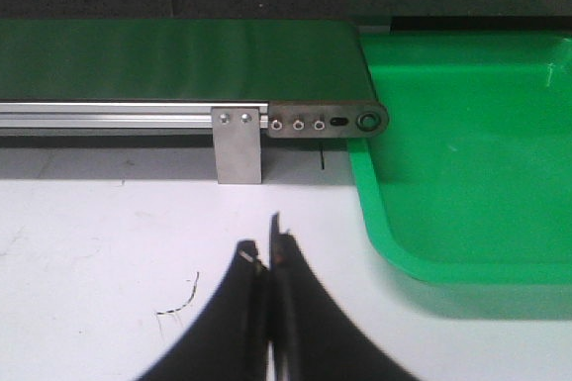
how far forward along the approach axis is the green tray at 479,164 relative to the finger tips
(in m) about 0.252 meters
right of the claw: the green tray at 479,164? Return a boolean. true
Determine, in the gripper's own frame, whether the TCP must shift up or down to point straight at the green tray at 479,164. down
